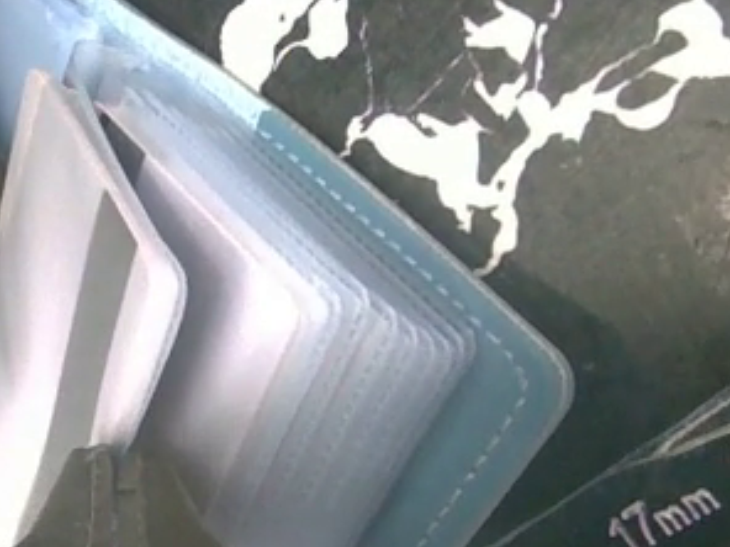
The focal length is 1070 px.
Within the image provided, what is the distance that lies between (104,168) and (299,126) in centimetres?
2.9

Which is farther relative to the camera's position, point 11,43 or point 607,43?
point 11,43

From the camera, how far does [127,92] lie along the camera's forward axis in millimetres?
152

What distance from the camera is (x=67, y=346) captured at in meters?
0.145

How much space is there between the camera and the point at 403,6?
139mm

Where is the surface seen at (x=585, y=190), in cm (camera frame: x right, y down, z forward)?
(2.4, -0.9, 13.0)

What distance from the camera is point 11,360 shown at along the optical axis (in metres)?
0.158

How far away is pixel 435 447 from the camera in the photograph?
0.140 meters

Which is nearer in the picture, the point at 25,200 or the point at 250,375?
the point at 250,375

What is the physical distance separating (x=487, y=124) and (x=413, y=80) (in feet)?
0.038

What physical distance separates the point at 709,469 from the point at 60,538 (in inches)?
2.81

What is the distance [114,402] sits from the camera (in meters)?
0.138

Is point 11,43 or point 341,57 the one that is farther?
point 11,43

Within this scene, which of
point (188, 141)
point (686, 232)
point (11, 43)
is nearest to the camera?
point (686, 232)

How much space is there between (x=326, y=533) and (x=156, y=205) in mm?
49

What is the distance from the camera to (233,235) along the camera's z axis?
13.2 cm

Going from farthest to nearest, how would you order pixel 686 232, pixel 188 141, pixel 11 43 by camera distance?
pixel 11 43 > pixel 188 141 > pixel 686 232

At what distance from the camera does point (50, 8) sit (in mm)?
164

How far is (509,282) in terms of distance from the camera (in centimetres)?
13.7

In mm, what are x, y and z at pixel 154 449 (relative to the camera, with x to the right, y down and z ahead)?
(-28, 23, 138)

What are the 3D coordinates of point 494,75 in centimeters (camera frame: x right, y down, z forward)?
(1.4, -2.3, 13.4)

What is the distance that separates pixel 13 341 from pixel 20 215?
0.064 feet

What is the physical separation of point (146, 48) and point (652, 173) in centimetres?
7.5
